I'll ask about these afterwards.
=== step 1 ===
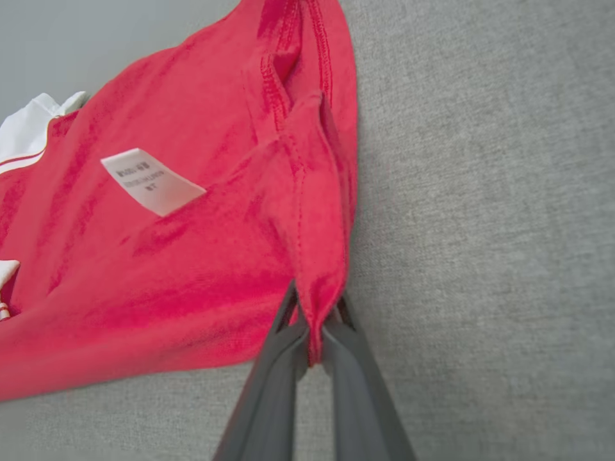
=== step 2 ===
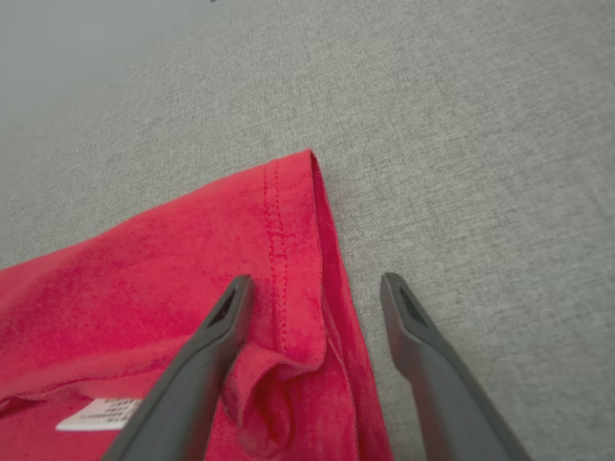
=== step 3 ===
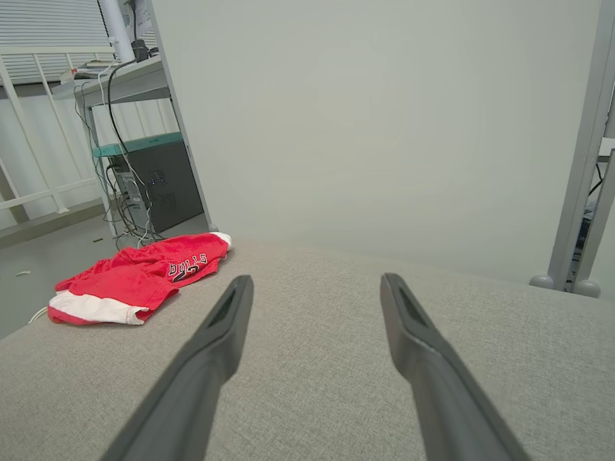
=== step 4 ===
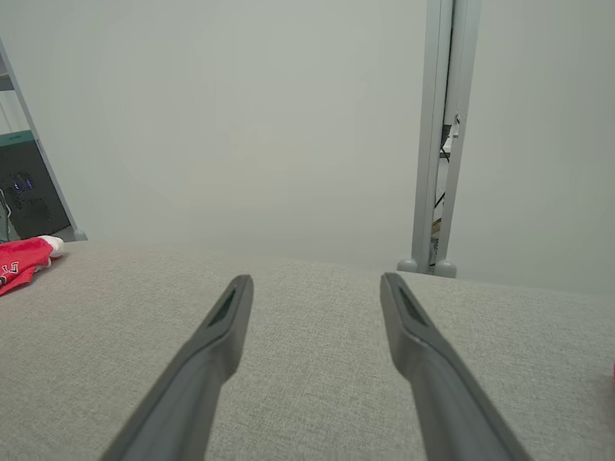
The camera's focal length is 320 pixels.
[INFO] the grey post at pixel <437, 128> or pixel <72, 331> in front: pixel <72, 331>
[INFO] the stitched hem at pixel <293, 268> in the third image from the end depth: 107mm
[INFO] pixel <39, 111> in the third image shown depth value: 2008mm
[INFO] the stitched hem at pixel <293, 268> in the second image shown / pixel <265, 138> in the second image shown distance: 74mm
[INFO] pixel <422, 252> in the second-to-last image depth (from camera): 696mm
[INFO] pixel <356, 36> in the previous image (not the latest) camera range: 622mm
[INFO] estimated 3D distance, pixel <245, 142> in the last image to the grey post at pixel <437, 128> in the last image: 360mm
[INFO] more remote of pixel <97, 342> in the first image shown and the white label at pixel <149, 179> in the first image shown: pixel <97, 342> in the first image shown
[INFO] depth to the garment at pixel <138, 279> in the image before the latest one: 434mm
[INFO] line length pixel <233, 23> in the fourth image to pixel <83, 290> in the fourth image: 496mm
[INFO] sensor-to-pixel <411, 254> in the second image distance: 106mm
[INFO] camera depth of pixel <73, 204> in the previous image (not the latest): 2222mm
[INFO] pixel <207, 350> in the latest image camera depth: 73mm
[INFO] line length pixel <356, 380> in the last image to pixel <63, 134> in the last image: 967mm
